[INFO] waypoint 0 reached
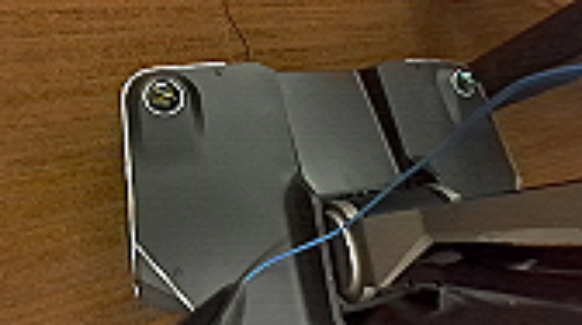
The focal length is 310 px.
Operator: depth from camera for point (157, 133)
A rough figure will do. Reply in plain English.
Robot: The range from the camera to point (157, 133) is 0.41 metres.
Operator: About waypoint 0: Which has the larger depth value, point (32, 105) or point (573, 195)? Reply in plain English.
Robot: Seen from the camera, of point (32, 105) and point (573, 195) the further one is point (32, 105).
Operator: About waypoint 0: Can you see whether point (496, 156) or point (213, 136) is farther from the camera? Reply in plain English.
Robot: Comparing point (213, 136) and point (496, 156), the more distant object is point (496, 156).
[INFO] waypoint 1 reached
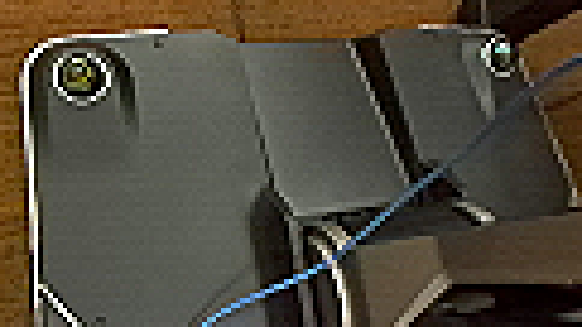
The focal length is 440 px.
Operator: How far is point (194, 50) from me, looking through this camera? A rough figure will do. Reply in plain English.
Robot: Point (194, 50) appears at a camera distance of 0.47 metres.
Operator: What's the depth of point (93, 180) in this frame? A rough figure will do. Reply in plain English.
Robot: Along the camera's viewing axis, point (93, 180) is 0.40 metres out.
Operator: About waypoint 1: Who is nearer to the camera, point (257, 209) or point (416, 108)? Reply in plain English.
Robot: Of point (257, 209) and point (416, 108), nearest the camera position is point (257, 209).
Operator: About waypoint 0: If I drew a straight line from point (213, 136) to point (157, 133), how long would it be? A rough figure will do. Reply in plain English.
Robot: A string stretched from point (213, 136) to point (157, 133) would measure 0.07 metres.
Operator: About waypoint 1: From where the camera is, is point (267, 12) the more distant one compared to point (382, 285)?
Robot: yes
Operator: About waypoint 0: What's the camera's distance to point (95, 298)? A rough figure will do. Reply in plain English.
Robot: The camera is separated from point (95, 298) by 0.60 metres.
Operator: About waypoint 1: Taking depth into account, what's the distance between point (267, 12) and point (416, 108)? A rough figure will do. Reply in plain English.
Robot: The distance from point (267, 12) to point (416, 108) is 0.42 metres.
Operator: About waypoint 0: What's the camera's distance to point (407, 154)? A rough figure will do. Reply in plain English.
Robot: The distance between the lens and point (407, 154) is 0.52 metres.
